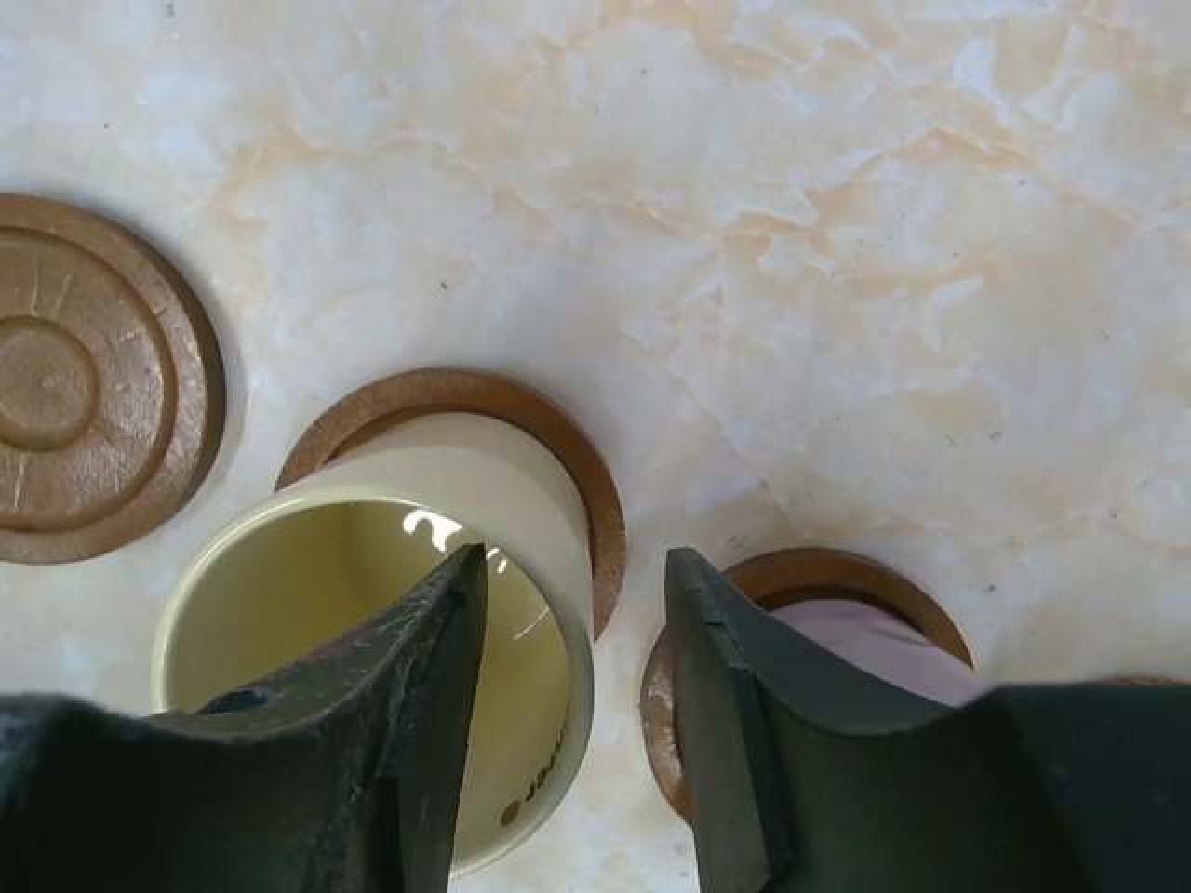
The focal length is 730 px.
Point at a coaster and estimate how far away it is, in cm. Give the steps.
Pixel: (108, 348)
Endpoints: (112, 224), (112, 549)
Size in pixels = 549 - 224 = 325 px
Real size ~ 9.8 cm
Depth = focal length * real size / size in pixels = 730 * 9.8 / 325 = 22.0 cm
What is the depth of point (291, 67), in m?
0.21
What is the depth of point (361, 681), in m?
0.08
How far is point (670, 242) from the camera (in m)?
0.22
